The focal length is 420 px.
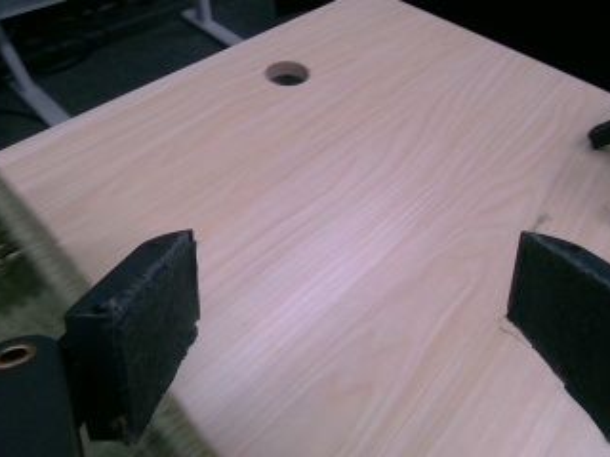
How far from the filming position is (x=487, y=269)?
0.313 metres

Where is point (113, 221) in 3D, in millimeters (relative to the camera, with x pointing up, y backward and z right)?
(5, -331, -151)

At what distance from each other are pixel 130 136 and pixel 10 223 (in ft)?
0.777

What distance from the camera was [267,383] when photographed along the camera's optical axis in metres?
0.258

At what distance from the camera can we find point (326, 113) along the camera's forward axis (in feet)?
1.389

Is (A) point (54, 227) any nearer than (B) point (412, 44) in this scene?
Yes

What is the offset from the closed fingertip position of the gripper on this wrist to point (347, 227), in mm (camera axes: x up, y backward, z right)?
(8, -220, 21)

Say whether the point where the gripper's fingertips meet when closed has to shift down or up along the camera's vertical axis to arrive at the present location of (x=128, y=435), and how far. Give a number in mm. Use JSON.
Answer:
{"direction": "down", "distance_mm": 25}

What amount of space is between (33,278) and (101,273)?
0.143ft

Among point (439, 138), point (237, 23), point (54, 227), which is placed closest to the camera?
point (54, 227)

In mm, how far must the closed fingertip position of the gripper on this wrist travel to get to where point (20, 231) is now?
143

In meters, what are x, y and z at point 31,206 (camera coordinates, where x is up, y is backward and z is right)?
(0.018, -0.339, -0.221)

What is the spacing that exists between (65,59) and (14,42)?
236mm

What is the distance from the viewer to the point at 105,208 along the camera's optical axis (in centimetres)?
33.9

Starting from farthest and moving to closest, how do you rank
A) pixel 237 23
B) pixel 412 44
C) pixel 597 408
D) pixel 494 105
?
1. pixel 237 23
2. pixel 412 44
3. pixel 494 105
4. pixel 597 408

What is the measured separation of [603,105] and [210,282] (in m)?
0.465

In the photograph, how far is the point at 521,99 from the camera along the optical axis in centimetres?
45.1

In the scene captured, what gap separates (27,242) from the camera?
0.551ft

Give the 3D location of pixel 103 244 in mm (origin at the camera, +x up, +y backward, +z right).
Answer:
(-12, -318, -152)

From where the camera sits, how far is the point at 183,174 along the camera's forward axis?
0.364m

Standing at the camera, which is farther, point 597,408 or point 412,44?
point 412,44

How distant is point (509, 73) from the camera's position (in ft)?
1.588

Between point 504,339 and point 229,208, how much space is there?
0.229m

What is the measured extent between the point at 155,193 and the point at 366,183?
7.12 inches

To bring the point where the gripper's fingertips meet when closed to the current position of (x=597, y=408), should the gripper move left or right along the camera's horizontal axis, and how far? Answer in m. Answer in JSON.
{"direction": "right", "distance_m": 0.037}

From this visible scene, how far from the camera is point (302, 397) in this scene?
253mm

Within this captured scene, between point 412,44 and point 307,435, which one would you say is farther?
point 412,44
